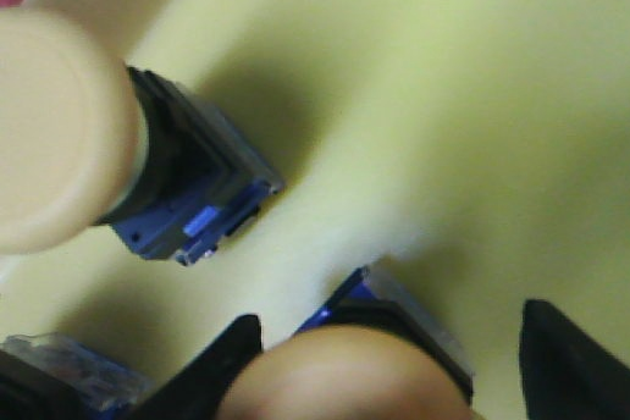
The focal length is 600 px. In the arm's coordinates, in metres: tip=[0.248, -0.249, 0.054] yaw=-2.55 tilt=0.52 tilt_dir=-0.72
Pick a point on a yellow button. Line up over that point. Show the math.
Yellow button: pixel (348, 413)
Where the gripper would land: (402, 356)
Gap right in the picture ≈ -0.001 m
Gap up in the picture ≈ -0.002 m
Picture right, in the arm's axes = (cos(yaw), sin(yaw)) = (cos(-2.55), sin(-2.55)) = (-0.830, -0.558)
Picture up, in the arm's axes = (-sin(yaw), cos(yaw)) = (0.558, -0.830)
Move = gap right * picture right + gap up * picture up = -0.001 * (-0.830, -0.558) + (-0.002) * (0.558, -0.830) = (0.000, 0.002) m
Goal = tip + move = (0.248, -0.249) + (0.000, 0.002) = (0.248, -0.247) m
Length of the move = sqrt(0.000^2 + 0.002^2) = 0.002 m
Lined up already (within 0.02 m)? 0.002 < 0.02, so yes
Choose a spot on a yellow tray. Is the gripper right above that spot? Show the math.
Yellow tray: pixel (586, 95)
Where the gripper would land: (402, 356)
Gap right in the picture ≈ 0.045 m
Gap up in the picture ≈ 0.061 m
Picture right, in the arm's axes = (cos(yaw), sin(yaw)) = (cos(-2.55), sin(-2.55)) = (-0.830, -0.558)
Picture up, in the arm's axes = (-sin(yaw), cos(yaw)) = (0.558, -0.830)
Move = gap right * picture right + gap up * picture up = 0.045 * (-0.830, -0.558) + 0.061 * (0.558, -0.830) = (-0.003, -0.076) m
Goal = tip + move = (0.248, -0.249) + (-0.003, -0.076) = (0.245, -0.325) m
Length of the move = sqrt((-0.003)^2 + (-0.076)^2) = 0.076 m
Lined up (within 0.02 m)? 0.076 >= 0.02, so no
